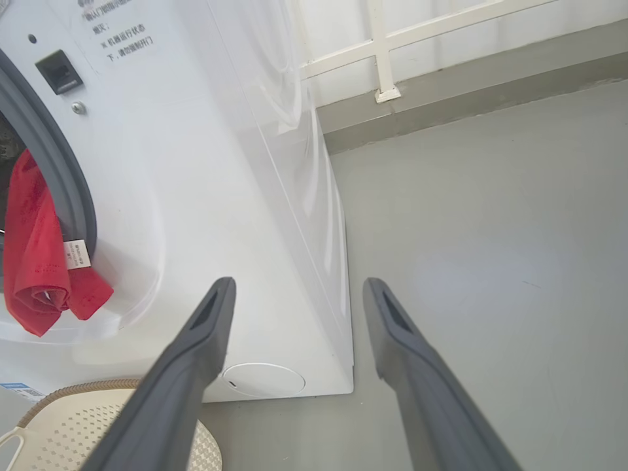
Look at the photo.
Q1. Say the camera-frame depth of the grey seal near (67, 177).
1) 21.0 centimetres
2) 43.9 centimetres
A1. 1

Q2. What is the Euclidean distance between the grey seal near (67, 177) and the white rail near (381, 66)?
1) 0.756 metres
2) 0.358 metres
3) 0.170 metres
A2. 1

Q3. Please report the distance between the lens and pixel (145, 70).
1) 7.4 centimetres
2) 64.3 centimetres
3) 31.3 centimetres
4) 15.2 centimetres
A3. 4

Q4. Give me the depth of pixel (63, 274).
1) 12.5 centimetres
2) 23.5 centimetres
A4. 2

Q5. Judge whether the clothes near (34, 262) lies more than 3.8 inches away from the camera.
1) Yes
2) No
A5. 1

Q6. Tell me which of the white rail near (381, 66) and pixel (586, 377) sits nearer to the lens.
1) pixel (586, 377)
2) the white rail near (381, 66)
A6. 1

